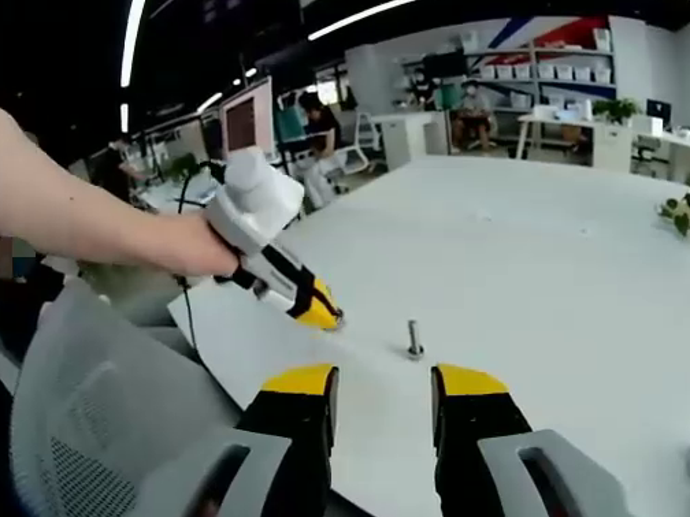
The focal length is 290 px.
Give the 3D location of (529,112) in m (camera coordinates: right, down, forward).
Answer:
(3.035, -2.419, 3.665)

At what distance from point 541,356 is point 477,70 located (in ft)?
17.928

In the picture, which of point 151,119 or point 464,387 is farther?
point 151,119

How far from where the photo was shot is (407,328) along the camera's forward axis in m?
0.383

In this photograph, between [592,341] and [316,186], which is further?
[316,186]

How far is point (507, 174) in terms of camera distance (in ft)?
2.738

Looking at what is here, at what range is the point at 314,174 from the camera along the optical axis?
239.5cm

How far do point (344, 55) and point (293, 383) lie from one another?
6371 millimetres

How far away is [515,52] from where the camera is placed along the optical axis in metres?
3.319

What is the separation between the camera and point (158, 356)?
0.331 meters

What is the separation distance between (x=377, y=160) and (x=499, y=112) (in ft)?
8.229

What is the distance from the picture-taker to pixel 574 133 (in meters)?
3.073

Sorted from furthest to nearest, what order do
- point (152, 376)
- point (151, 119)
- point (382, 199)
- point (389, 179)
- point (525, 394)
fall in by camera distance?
point (151, 119)
point (389, 179)
point (382, 199)
point (152, 376)
point (525, 394)

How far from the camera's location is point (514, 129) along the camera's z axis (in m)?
3.959

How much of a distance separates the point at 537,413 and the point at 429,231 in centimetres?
44.6

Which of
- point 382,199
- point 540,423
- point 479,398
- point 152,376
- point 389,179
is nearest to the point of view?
point 479,398

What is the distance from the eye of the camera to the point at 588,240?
426 millimetres

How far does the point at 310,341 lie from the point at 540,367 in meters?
0.306

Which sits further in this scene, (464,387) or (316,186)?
(316,186)

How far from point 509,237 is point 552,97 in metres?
4.803

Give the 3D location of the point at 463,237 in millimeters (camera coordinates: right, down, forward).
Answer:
(240, -42, 553)

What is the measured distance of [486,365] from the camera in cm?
29.2

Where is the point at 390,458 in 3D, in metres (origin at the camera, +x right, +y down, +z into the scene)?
(0.039, 0.196, 0.230)
